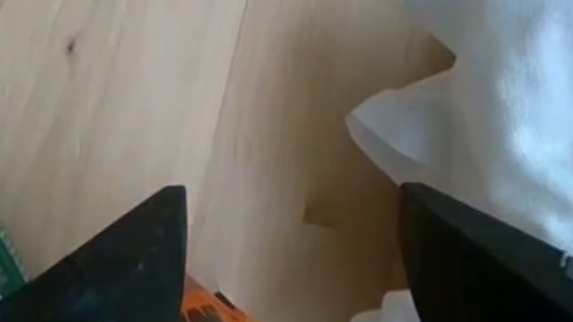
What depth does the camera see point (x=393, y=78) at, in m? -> 0.276m
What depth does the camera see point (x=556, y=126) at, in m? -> 0.162m
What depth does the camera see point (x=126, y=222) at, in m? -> 0.088m
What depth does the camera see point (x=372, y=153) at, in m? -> 0.222m
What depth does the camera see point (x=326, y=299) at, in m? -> 0.258m
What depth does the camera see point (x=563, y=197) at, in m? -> 0.162m
